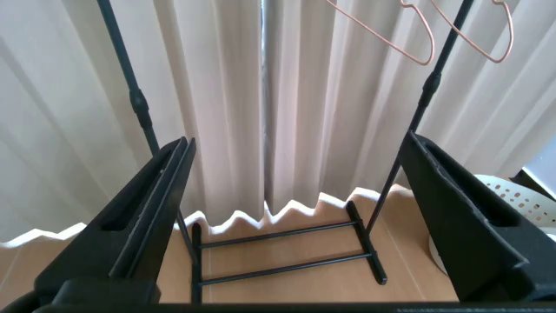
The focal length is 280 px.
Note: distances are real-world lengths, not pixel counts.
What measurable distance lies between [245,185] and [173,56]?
2.012 feet

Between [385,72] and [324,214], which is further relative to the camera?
[324,214]

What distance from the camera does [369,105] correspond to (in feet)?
3.325

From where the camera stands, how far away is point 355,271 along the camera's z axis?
3.937 feet

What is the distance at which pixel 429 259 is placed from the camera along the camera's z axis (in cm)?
123.9

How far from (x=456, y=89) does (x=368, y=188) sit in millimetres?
605

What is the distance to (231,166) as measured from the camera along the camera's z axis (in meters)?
1.152

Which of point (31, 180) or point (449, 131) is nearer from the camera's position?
point (31, 180)

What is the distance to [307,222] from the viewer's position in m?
1.374

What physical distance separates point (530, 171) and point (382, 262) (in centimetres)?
96.3

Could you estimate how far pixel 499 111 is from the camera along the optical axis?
117.9 cm

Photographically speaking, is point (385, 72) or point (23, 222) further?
point (23, 222)

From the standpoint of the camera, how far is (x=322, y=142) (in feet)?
3.529

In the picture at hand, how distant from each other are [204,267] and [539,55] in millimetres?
1499

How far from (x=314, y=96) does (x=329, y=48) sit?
0.579ft

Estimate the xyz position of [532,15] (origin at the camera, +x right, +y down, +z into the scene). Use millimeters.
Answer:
(792, -438, 875)

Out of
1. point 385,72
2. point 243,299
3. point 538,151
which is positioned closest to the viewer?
point 385,72

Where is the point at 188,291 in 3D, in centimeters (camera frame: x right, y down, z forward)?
(-34.5, 53.5, 112.4)

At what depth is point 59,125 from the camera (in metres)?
0.848

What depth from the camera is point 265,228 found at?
53.04 inches

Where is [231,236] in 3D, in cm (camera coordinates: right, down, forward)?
(-20.5, 36.9, 131.4)

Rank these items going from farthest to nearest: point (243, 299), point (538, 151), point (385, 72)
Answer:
point (538, 151) > point (243, 299) > point (385, 72)

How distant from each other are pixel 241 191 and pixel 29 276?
0.955 m
